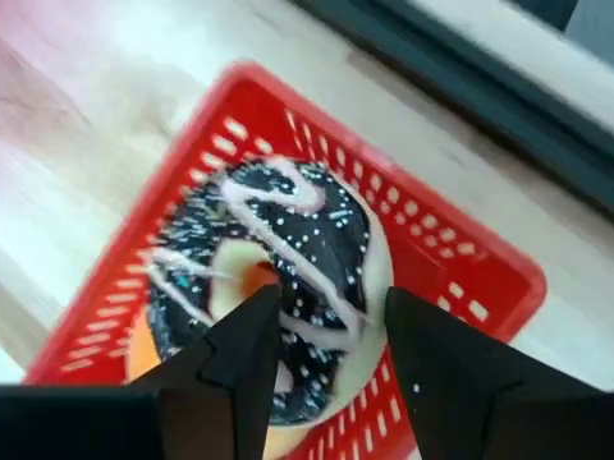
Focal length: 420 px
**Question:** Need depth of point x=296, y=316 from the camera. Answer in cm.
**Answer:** I'd say 10.2 cm.

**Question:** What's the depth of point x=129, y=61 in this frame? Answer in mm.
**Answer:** 198 mm or so.

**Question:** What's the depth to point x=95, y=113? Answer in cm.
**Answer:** 20.3 cm from the camera.

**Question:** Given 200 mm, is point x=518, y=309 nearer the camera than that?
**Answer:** yes

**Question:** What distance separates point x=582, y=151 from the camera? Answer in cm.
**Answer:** About 14.8 cm.

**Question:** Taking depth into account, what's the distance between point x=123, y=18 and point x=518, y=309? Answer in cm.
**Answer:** My estimate is 21.0 cm.

